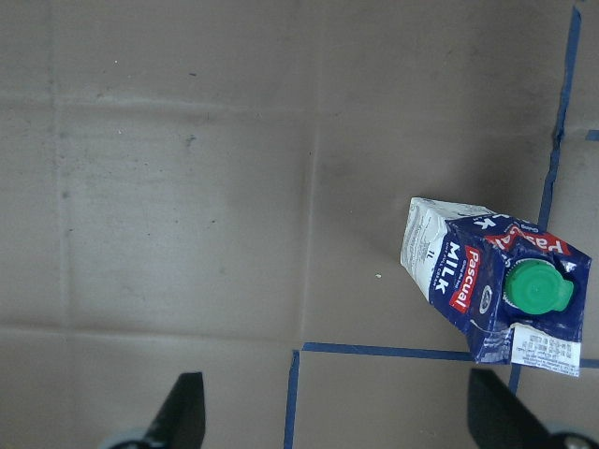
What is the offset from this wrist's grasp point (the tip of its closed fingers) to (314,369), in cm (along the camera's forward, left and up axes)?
(30.3, -0.2, -9.6)

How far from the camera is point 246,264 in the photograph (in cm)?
44.1

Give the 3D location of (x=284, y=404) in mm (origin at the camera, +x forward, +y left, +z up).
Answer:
(472, 18, -194)

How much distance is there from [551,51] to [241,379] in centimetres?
44.4

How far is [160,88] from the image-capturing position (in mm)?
407

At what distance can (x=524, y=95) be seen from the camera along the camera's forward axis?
1.333ft

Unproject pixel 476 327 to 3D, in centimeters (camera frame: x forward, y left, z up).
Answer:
(26.2, -10.6, -6.2)

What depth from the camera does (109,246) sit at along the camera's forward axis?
1.438 ft

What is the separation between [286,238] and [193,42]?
0.667 ft

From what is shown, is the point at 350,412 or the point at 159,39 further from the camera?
the point at 350,412

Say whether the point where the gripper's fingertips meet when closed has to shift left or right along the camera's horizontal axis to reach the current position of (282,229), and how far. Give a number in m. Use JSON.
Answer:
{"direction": "left", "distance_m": 0.031}

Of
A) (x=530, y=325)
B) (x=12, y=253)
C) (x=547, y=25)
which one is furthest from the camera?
(x=12, y=253)

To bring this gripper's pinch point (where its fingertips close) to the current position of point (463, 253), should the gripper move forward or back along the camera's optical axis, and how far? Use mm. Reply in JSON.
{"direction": "forward", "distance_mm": 135}

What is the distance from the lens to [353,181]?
0.424 meters

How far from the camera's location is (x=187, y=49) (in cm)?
40.1

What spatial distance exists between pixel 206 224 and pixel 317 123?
0.147m

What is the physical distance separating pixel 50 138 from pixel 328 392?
0.382m

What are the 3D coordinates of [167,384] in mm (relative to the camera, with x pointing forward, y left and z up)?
(469, 144, -172)

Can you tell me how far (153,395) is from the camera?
1.547ft

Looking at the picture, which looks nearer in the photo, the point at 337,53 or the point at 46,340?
the point at 337,53

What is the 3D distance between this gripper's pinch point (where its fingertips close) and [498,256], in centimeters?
14.2

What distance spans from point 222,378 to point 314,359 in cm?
10.1

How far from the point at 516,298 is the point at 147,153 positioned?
340mm

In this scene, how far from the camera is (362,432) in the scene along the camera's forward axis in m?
0.478

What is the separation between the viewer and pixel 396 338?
45.6cm

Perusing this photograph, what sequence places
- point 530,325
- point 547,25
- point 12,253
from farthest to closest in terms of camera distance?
point 12,253 > point 547,25 > point 530,325
